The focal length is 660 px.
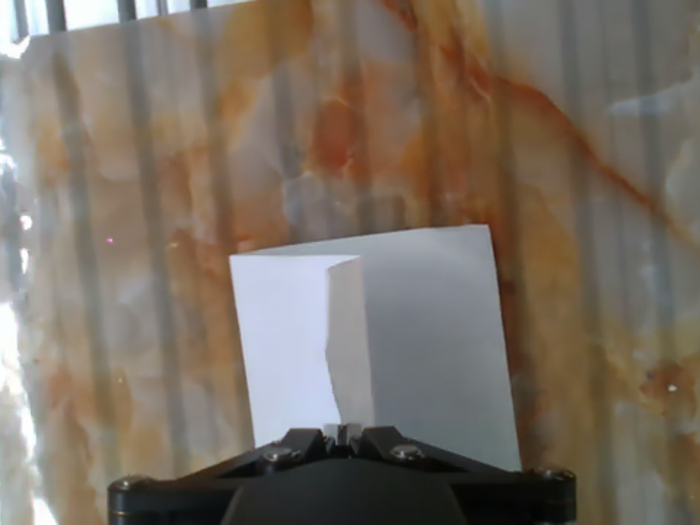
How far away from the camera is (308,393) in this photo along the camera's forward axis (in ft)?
1.231

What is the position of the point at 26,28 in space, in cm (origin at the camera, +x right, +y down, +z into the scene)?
(-17.9, -13.0, 36.7)

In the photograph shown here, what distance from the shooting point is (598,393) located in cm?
37.2

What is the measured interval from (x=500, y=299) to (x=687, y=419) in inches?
4.92

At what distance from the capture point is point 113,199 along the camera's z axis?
37.1 cm

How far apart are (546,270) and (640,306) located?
5.7 cm

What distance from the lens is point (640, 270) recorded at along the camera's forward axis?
36.7 centimetres

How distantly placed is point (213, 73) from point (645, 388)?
0.980 ft

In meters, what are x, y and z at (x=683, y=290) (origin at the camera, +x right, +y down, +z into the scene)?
(0.186, 0.016, 0.367)

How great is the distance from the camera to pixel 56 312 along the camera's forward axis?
37.5 centimetres

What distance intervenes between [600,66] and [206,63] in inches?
8.54

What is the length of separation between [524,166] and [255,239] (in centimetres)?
15.5

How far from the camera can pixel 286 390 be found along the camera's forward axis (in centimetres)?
37.4

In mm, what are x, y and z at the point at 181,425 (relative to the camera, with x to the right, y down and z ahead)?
(-96, 92, 377)

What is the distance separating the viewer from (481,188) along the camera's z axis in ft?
1.202

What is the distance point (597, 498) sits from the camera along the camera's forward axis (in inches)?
14.79

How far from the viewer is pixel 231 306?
37.3 centimetres

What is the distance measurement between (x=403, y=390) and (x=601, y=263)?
132 millimetres
